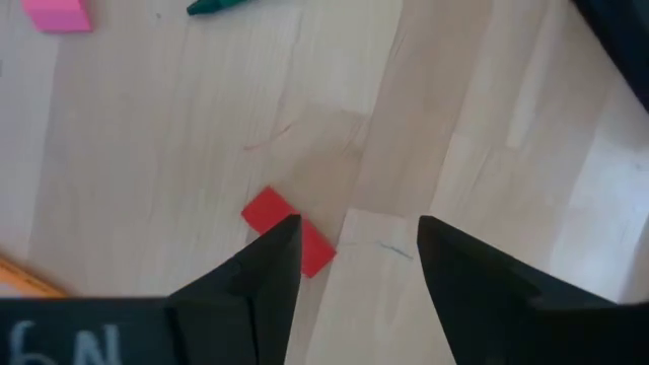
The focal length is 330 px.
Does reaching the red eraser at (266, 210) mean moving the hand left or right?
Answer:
Left
